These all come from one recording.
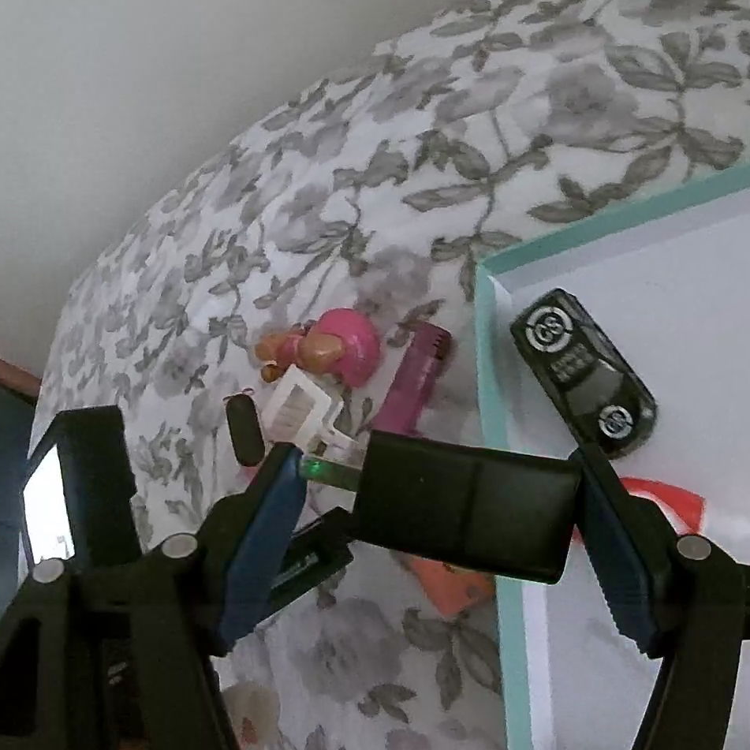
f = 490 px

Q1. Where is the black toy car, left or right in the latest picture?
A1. right

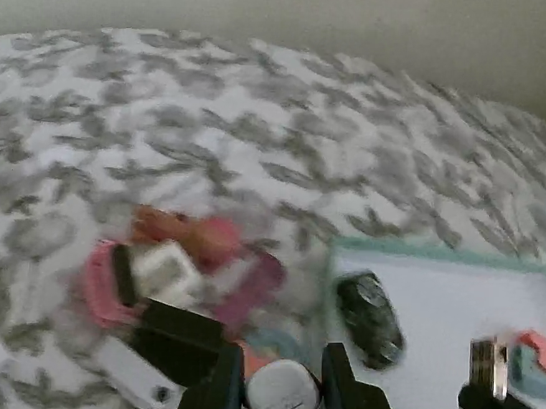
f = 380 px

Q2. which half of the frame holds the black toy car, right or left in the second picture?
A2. right

